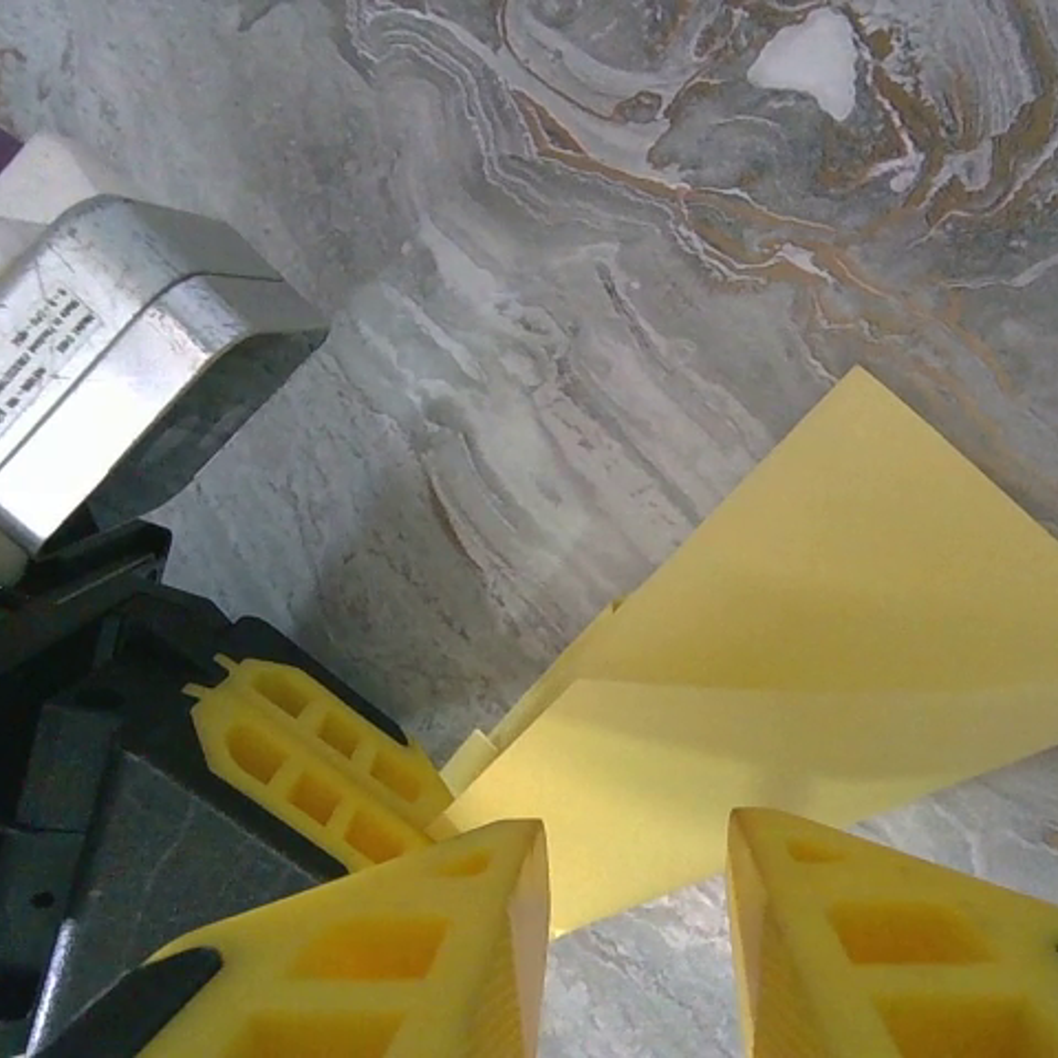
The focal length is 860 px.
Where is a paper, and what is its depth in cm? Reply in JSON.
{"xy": [869, 633], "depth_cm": 15.2}
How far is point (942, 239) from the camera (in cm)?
15.1
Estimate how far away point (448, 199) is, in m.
0.182
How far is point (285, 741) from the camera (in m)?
0.139
